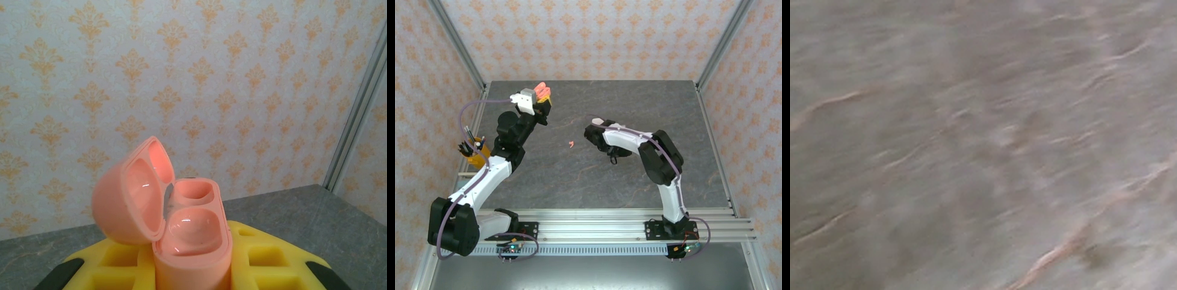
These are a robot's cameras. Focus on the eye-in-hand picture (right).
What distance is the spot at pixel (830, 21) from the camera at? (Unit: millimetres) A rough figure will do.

116

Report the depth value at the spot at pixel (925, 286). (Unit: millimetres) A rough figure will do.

128

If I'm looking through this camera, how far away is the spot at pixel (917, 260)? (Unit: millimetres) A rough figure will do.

127

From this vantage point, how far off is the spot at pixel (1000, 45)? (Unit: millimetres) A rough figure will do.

133

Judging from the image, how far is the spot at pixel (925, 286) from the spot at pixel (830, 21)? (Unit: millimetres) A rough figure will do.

58

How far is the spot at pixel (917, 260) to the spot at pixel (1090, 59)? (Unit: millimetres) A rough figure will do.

63

